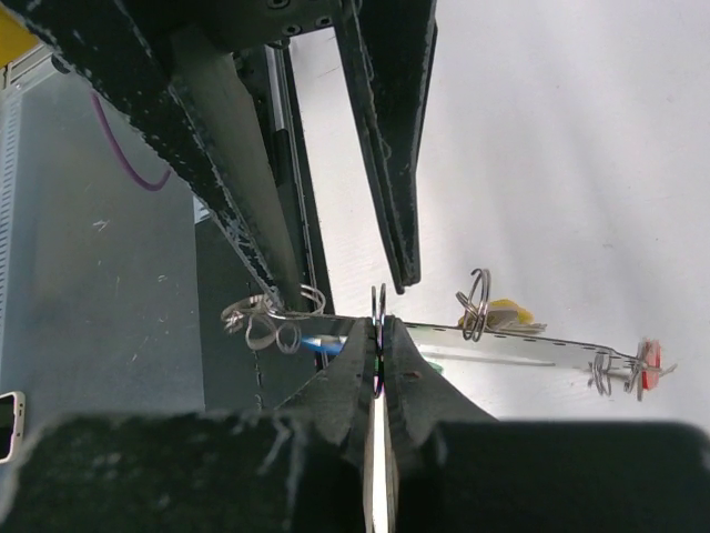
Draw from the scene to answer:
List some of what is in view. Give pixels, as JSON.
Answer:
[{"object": "thin wire keyring", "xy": [378, 318]}]

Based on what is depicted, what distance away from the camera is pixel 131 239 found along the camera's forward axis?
0.583 metres

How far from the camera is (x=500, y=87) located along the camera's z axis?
0.408 m

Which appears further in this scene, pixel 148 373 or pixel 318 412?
pixel 148 373

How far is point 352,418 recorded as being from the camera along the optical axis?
7.5 centimetres

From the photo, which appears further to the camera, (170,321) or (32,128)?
(32,128)

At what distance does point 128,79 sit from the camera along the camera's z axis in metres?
0.093

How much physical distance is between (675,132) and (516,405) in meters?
0.231

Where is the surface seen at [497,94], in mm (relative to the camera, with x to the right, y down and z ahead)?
(124, -148, 408)

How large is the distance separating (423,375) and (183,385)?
44.7 centimetres

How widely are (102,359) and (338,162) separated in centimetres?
35.0

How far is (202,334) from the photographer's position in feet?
1.621

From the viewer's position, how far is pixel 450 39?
444mm

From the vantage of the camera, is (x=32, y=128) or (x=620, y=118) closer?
(x=620, y=118)

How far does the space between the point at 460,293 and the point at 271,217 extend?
0.252m

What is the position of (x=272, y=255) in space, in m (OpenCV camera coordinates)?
(-0.022, -0.003, 0.128)

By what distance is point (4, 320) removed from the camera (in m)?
0.660

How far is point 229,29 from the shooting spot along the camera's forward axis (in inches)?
5.15
